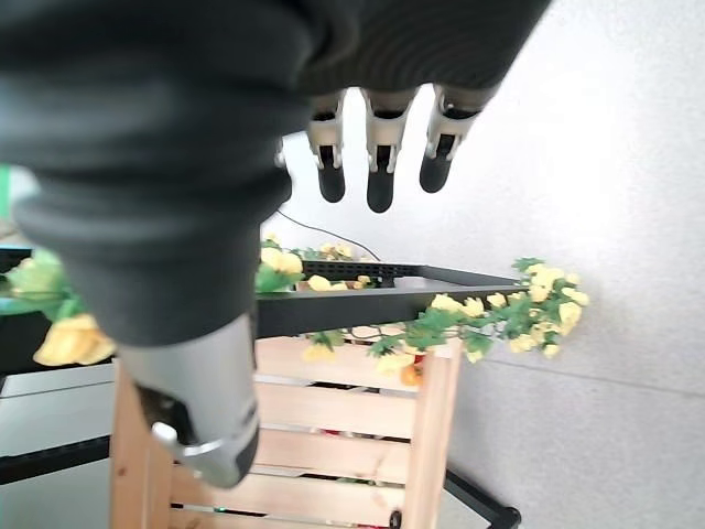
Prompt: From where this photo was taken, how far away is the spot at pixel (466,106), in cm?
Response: Maybe 11cm.

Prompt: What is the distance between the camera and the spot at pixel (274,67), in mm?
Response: Roughly 49mm.

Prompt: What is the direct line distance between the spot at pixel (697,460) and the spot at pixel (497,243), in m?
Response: Around 0.51m.

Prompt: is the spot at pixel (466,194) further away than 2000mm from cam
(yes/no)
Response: no

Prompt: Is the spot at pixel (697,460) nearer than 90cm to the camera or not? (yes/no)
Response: yes

